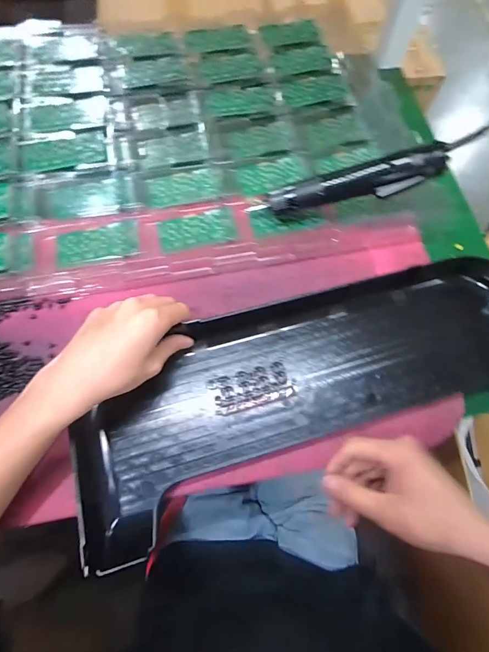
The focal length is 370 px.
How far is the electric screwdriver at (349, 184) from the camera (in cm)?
42.0
